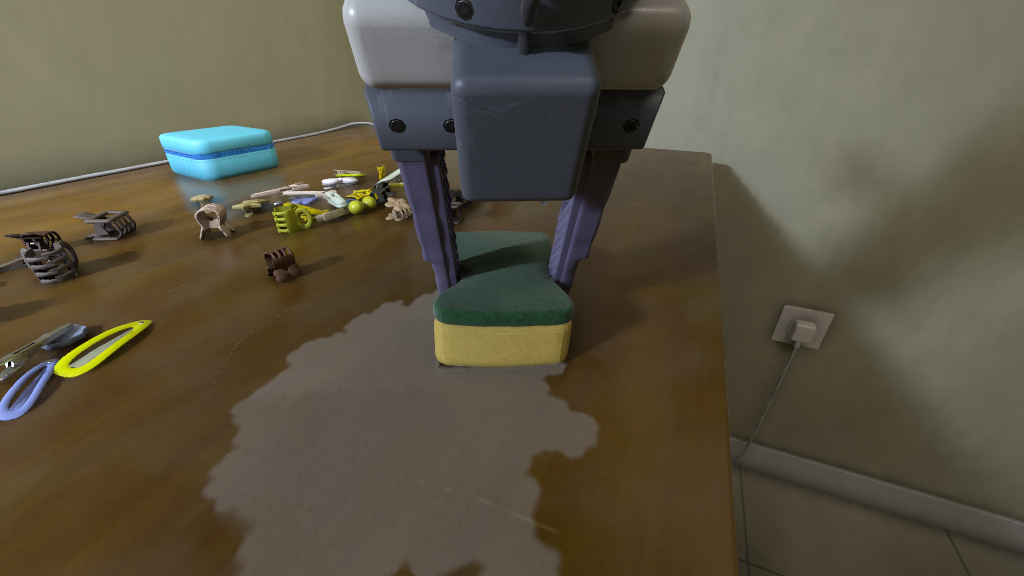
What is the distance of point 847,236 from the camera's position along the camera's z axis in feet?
2.267

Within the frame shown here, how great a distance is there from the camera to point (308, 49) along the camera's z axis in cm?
72.4

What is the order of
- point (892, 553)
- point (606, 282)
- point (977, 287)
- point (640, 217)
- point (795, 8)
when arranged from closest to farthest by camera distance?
point (606, 282)
point (640, 217)
point (795, 8)
point (977, 287)
point (892, 553)

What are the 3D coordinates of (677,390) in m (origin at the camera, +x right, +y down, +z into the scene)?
(0.074, 0.046, 0.178)

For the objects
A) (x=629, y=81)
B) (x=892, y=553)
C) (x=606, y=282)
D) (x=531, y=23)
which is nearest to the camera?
(x=531, y=23)

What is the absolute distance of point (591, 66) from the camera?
0.276ft

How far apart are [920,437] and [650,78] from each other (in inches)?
43.69

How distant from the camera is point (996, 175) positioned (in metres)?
0.584

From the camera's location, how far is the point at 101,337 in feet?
0.664

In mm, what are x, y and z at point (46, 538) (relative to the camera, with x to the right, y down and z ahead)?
(-143, 77, 122)

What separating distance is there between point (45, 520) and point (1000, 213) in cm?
102.6

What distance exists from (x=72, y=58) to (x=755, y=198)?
988 mm

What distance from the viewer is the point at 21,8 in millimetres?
416

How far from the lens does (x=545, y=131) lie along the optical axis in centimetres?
9.0

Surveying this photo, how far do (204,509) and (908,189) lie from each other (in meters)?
0.915

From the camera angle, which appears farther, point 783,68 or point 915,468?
point 915,468

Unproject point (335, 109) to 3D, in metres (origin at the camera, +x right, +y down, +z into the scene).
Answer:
(-0.358, -0.362, 0.804)

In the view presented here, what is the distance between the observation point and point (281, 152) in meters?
0.625

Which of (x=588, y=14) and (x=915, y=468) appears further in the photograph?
(x=915, y=468)

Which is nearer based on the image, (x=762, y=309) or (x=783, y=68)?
(x=783, y=68)

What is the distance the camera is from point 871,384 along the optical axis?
789mm

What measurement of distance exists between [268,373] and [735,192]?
78.3 cm

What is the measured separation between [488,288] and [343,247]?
0.173 meters
